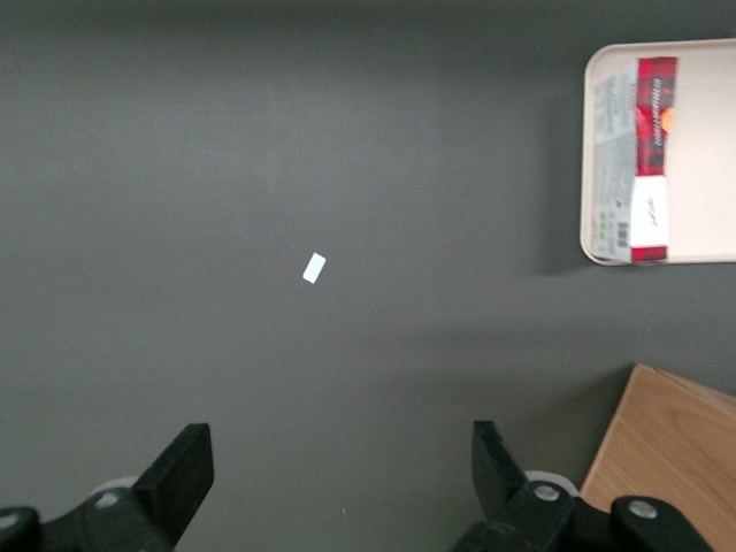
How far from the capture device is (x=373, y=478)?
63.1 centimetres

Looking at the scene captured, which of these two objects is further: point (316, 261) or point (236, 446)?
point (236, 446)

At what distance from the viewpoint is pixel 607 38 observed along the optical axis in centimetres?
53.9

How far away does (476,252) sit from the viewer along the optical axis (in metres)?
0.580

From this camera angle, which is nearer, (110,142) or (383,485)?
(110,142)

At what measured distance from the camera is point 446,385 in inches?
23.91

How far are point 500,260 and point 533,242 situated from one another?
0.155 feet

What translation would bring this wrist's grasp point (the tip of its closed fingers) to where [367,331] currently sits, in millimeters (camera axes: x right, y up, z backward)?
(7, -14, -437)

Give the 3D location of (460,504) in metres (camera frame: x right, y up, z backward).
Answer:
(0.127, -0.317, -0.632)

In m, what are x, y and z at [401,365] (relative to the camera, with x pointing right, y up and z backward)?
(0.041, -0.113, -0.605)

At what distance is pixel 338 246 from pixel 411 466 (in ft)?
1.063

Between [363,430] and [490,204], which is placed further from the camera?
[363,430]

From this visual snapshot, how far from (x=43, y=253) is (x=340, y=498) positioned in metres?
0.533

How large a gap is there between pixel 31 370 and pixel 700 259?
3.014 feet

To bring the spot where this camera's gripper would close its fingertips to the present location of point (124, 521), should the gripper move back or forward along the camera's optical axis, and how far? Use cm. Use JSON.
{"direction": "back", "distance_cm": 7.0}

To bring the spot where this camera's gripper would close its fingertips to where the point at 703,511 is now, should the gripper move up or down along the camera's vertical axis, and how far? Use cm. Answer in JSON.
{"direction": "down", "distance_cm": 16.9}

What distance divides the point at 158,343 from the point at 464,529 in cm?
50.7

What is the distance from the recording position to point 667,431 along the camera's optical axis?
49.9 centimetres

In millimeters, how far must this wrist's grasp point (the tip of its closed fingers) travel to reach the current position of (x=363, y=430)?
483

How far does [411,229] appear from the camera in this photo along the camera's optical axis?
1.897 ft

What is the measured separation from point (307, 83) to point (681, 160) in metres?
0.478

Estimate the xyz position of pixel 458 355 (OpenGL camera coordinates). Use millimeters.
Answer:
(117, -99, -601)

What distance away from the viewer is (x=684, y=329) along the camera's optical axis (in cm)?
58.6

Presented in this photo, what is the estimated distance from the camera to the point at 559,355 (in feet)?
1.957

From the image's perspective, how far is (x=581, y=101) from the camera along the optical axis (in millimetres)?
550
